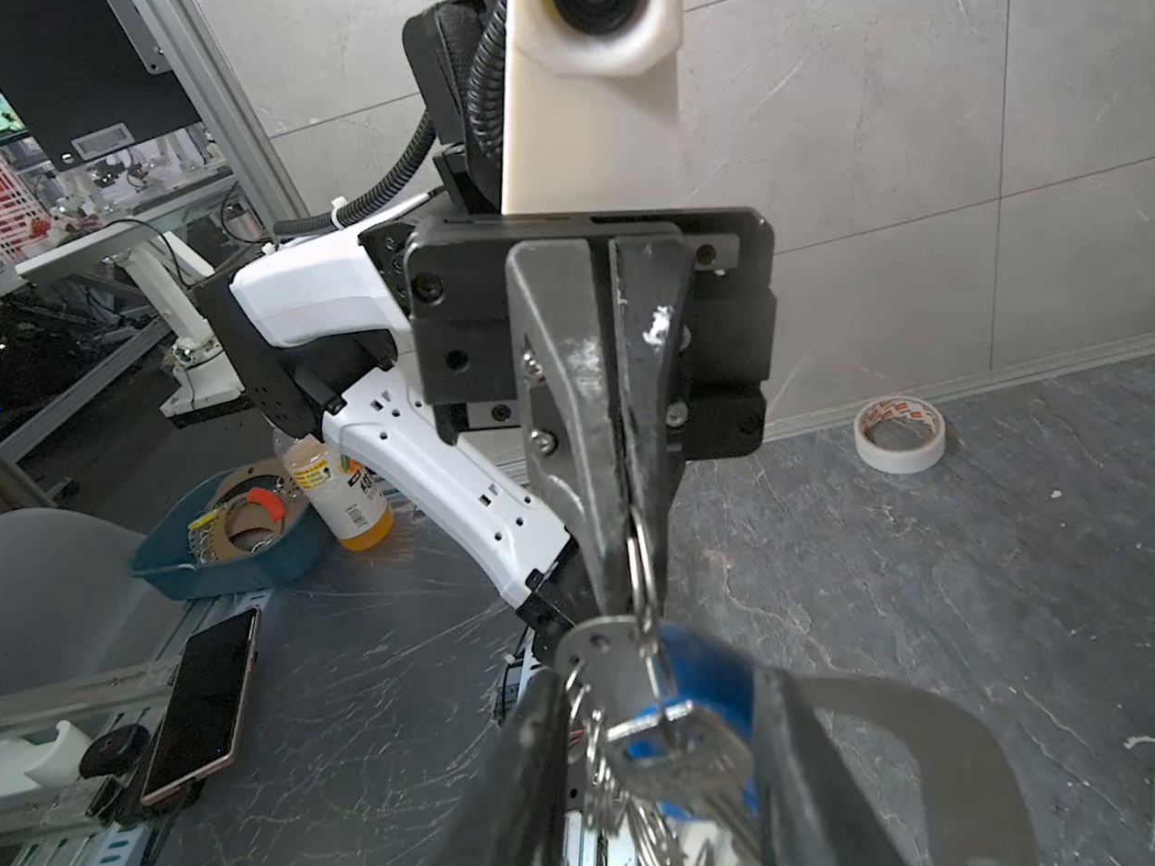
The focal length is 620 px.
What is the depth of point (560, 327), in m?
0.132
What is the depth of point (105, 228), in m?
0.753
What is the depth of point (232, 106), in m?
0.590
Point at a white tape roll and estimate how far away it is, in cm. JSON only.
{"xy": [916, 459], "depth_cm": 62.9}
